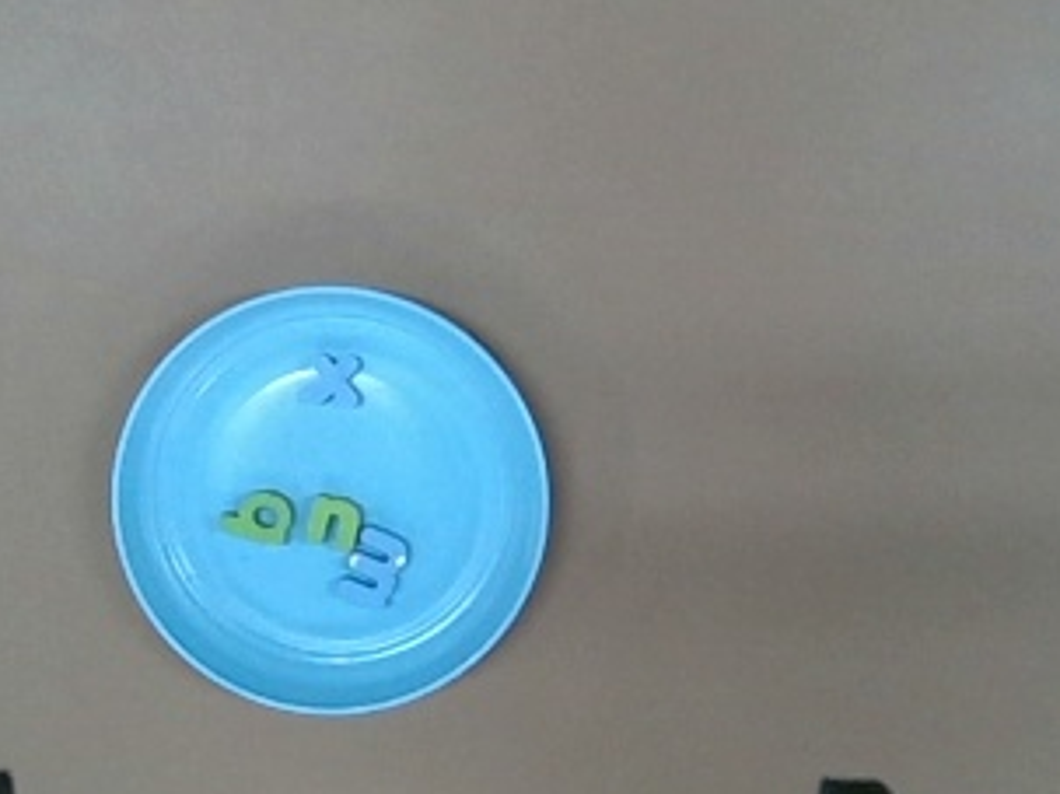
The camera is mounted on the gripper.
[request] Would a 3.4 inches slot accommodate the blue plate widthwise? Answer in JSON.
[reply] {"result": false}
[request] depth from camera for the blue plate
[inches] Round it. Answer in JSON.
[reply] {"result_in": 25}
